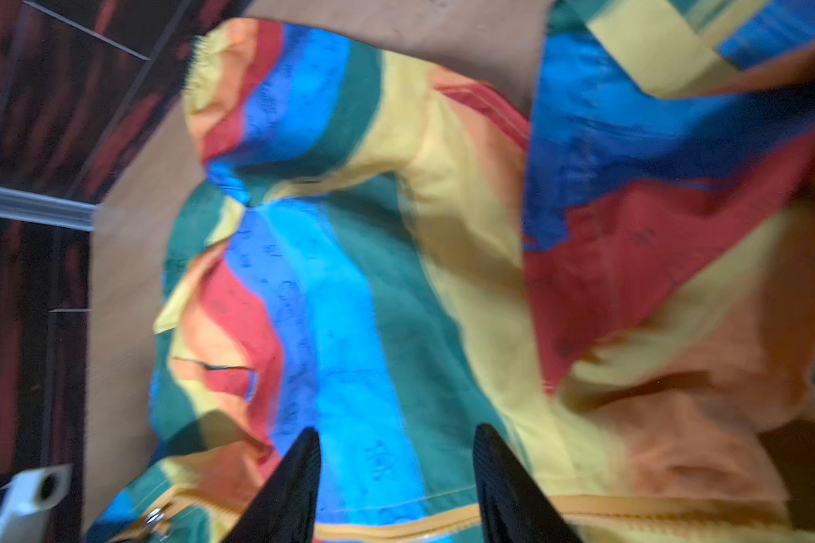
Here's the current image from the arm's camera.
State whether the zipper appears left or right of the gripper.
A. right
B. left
A. right
